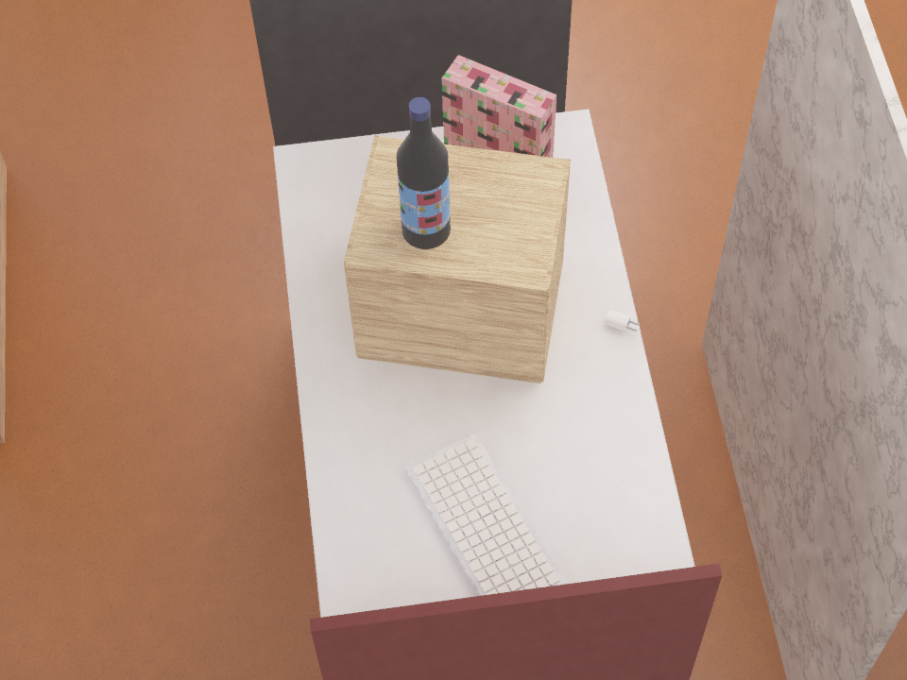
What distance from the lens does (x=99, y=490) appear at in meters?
3.679

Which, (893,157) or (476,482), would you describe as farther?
(476,482)

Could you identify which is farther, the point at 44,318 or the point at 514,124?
the point at 44,318

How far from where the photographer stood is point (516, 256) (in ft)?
8.236

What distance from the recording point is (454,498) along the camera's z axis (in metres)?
2.595

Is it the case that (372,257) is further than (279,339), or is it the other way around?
(279,339)

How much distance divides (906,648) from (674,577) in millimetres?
1271

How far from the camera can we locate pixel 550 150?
2.788 metres

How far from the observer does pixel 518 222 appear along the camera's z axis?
8.344 ft

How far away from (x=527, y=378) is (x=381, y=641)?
530 mm

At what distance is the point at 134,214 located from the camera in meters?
4.075

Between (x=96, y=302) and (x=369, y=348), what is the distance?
1425mm

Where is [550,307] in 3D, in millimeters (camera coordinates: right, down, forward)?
(154, -52, 2599)

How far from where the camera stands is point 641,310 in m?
3.904

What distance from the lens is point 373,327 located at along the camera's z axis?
2.656m

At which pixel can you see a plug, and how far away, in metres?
(619, 320), 2.755 metres

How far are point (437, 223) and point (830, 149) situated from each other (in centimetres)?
67.8

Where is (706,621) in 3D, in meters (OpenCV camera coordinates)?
(0.396, 0.442, 2.553)
